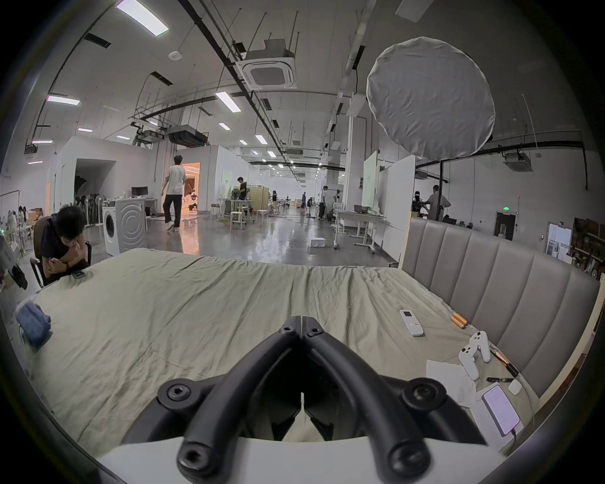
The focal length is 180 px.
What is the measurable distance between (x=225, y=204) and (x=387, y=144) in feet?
21.059

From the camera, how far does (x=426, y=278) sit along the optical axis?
0.781 metres

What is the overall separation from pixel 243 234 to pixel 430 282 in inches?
150.53

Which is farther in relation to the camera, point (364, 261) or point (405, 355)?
point (364, 261)

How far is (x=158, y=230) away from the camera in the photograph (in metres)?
3.769

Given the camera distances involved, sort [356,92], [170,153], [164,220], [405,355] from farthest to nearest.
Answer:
[170,153] > [164,220] > [356,92] > [405,355]

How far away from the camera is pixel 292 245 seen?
3.424m

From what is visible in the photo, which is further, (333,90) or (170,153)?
(170,153)

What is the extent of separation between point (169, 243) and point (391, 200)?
4346 millimetres

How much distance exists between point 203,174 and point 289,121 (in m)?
4.169

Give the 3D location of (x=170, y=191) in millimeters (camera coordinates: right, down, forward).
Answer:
(-3333, -1270, 3590)

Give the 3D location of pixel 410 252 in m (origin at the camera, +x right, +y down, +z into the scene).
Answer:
(0.656, 0.063, 0.964)

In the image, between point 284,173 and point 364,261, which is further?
point 284,173

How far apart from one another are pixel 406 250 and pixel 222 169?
737.4 cm

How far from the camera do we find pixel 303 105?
18.089 feet

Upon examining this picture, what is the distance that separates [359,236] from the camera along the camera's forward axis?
4.645 meters

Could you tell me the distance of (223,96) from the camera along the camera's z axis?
309.5 cm

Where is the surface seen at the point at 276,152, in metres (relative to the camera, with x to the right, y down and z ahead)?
(-1.131, -3.911, 7.148)

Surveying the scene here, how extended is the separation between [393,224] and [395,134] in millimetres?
2215

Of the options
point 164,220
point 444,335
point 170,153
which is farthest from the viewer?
point 170,153

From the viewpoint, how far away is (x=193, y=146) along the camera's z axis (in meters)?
5.865

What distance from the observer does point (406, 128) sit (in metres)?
0.891

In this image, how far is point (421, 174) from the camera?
7571 mm
